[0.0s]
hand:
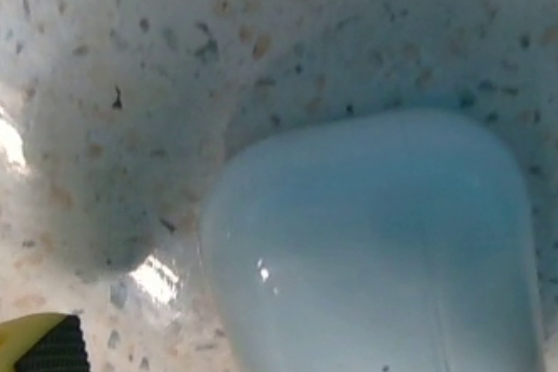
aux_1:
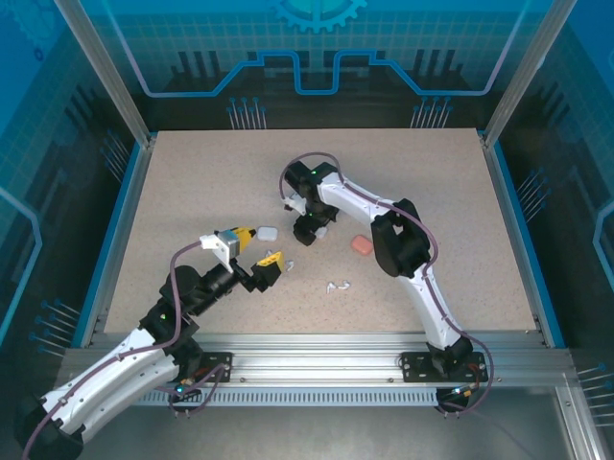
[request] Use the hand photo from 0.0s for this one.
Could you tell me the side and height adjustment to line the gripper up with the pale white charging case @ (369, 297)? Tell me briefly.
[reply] Translate 0.1 inches right and 0.5 inches up.
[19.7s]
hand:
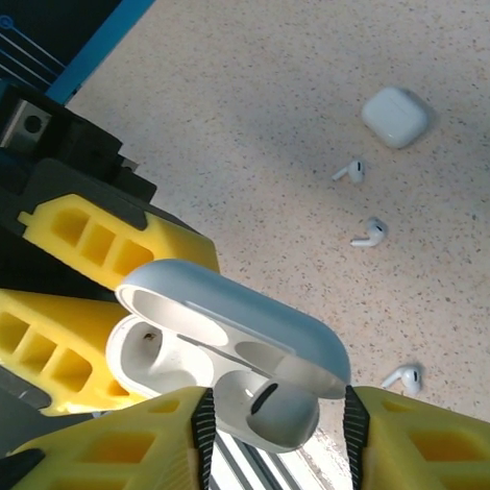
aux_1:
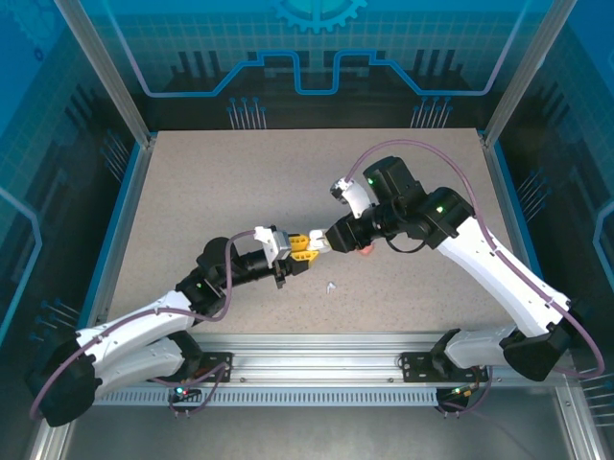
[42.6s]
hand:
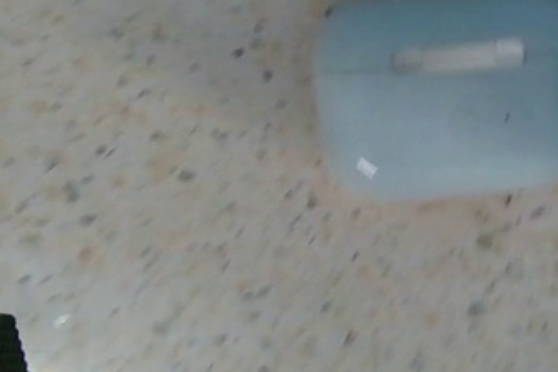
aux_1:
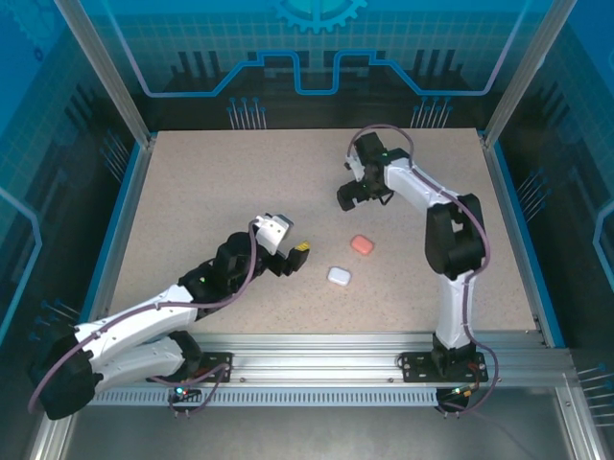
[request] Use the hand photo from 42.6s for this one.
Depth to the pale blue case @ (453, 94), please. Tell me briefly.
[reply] That's 5.7 inches.
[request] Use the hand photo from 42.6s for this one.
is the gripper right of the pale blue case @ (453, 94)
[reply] No.
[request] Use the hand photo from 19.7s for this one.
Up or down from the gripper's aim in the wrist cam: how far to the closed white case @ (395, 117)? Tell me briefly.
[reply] 0.8 inches up relative to the gripper axis.
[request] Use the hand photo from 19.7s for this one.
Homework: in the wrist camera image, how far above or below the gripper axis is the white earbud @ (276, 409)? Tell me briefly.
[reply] 0.4 inches down in the wrist view.
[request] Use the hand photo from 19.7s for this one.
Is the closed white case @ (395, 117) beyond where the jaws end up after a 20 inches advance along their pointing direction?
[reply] No.
